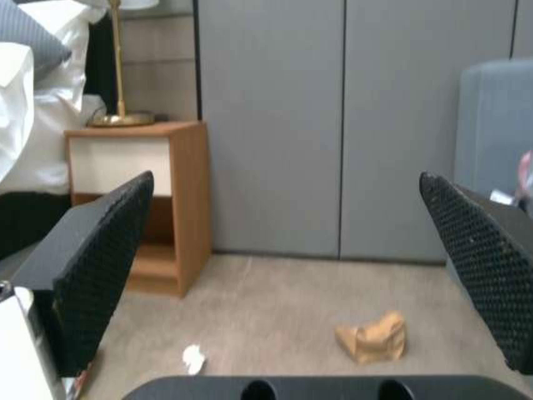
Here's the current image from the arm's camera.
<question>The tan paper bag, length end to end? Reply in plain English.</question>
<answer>Lengthwise, the tan paper bag comes in at around 0.171 meters.</answer>
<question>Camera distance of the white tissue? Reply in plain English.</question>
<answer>From the viewpoint of this photo, the white tissue is 0.767 meters away.</answer>
